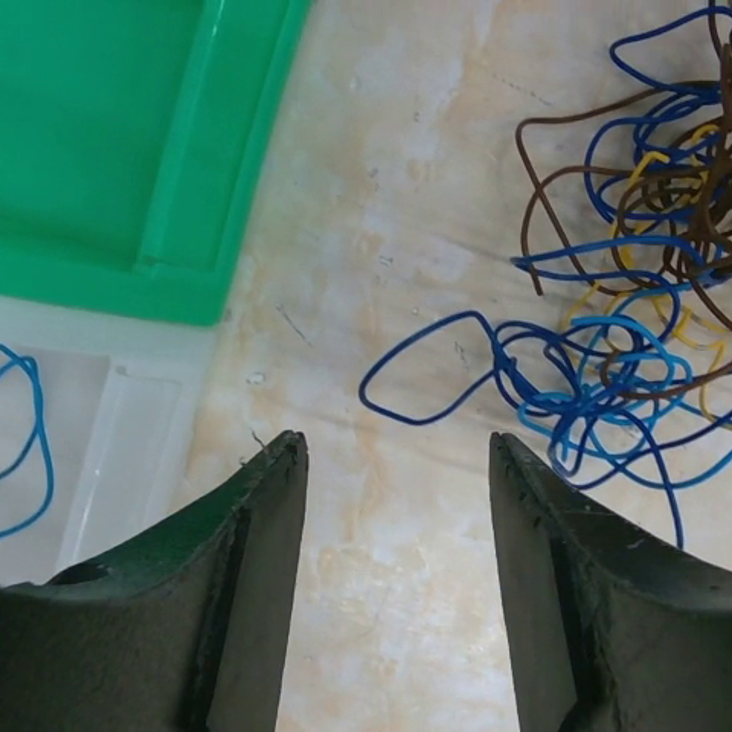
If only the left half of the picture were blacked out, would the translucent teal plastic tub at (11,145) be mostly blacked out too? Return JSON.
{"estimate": "yes"}
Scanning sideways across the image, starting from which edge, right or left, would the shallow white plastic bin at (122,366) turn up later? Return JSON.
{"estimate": "right"}
